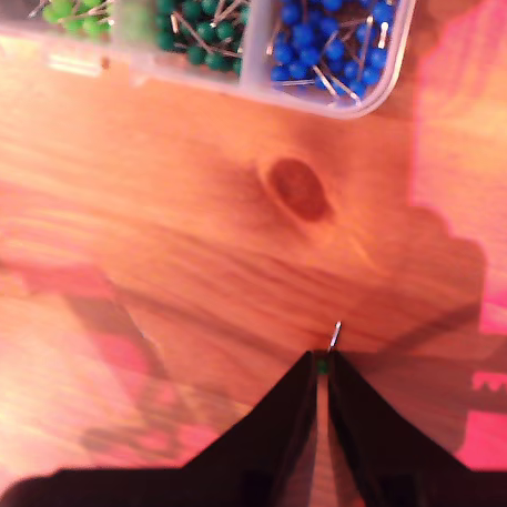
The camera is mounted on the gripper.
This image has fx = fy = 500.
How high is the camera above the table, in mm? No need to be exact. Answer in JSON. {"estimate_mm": 112}
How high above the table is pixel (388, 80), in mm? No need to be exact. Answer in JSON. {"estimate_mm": 15}
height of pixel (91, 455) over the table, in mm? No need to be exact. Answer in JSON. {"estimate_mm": 0}
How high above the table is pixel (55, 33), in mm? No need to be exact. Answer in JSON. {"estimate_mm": 15}
